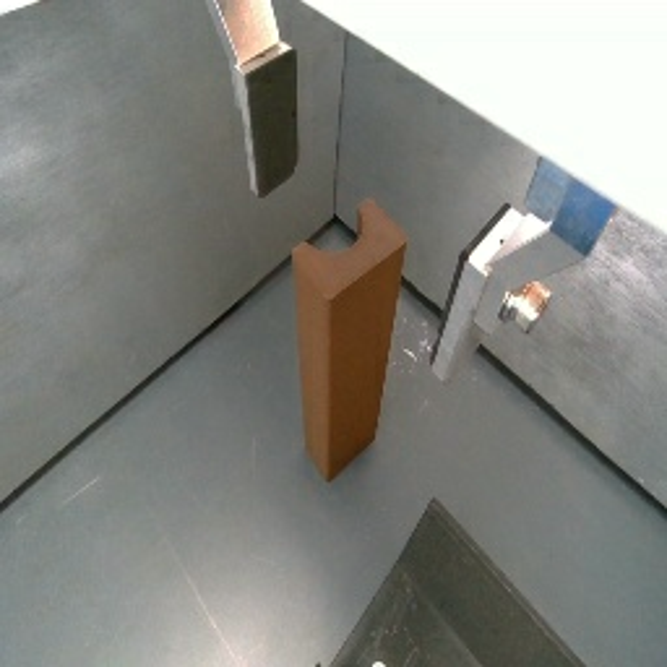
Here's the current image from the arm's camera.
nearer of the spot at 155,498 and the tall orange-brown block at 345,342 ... the tall orange-brown block at 345,342
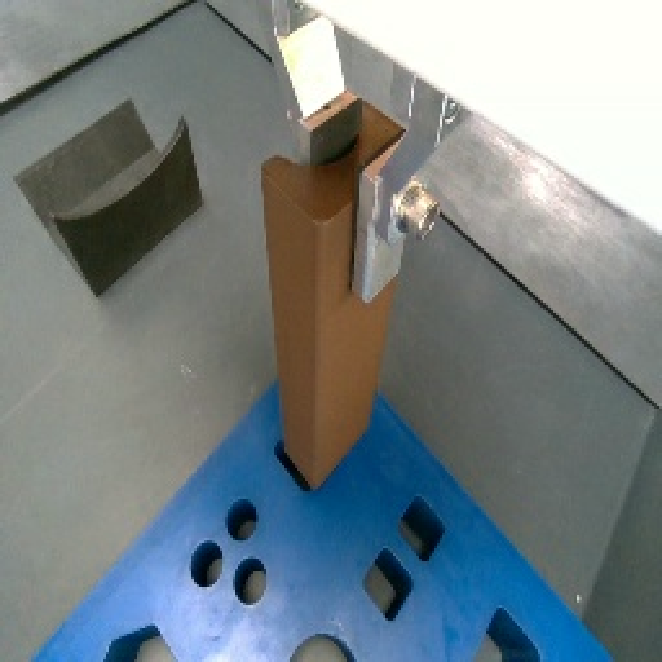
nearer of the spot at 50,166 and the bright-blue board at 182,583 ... the bright-blue board at 182,583
